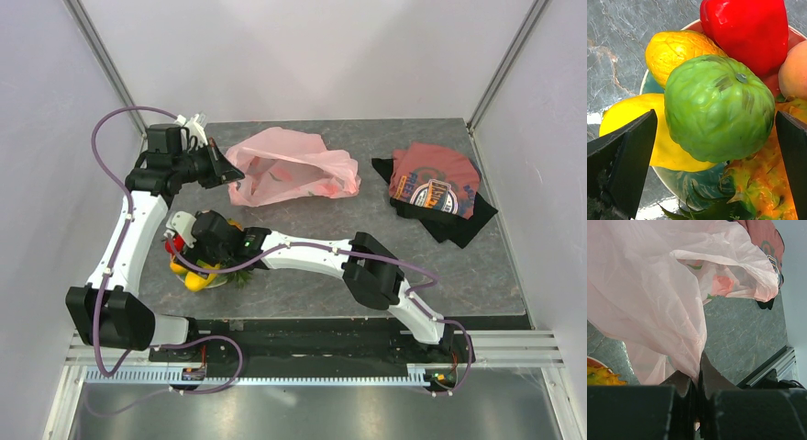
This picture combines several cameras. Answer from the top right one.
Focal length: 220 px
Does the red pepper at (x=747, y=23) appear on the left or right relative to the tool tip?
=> Right.
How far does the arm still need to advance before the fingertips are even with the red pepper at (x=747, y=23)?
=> 7.5 centimeters.
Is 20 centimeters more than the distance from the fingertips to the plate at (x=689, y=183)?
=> Yes.
